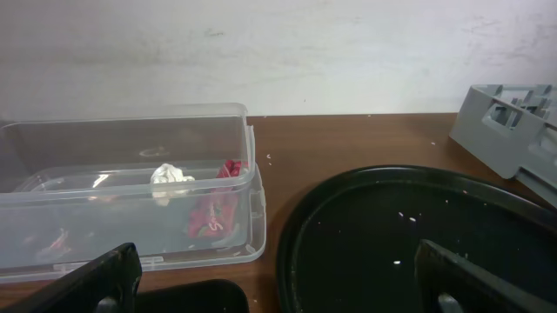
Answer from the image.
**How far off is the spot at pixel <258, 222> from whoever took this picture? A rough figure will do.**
34 cm

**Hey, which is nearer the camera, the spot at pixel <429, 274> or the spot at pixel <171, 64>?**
the spot at pixel <429, 274>

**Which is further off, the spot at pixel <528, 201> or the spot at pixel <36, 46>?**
the spot at pixel <36, 46>

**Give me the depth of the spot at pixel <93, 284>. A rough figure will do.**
7 cm

